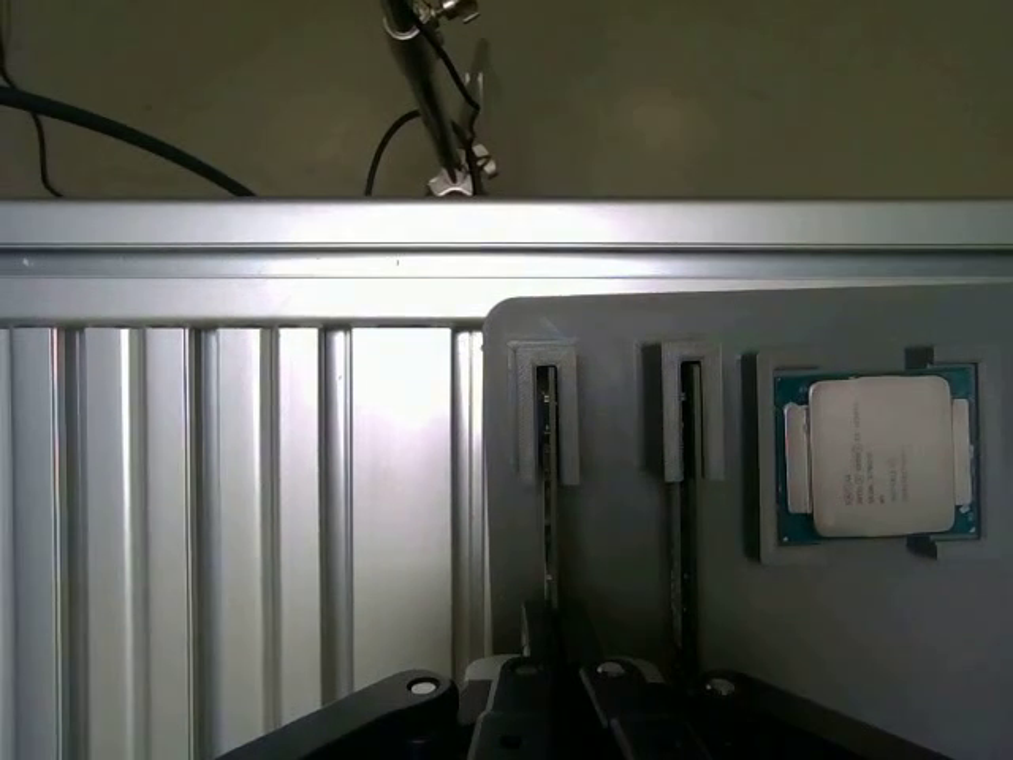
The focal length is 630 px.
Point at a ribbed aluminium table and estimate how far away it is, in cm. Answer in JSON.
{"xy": [238, 509], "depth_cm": 18.6}
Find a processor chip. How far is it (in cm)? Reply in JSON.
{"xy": [879, 450], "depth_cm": 16.2}
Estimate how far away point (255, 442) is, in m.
0.186
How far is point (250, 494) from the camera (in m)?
0.186
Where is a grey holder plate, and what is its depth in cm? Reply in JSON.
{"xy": [616, 524], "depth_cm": 17.5}
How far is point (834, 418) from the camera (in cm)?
16.2
